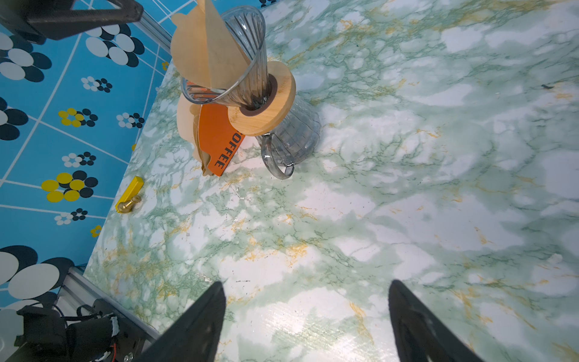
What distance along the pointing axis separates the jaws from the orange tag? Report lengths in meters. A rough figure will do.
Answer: 0.29 metres.
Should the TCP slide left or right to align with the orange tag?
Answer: Left.
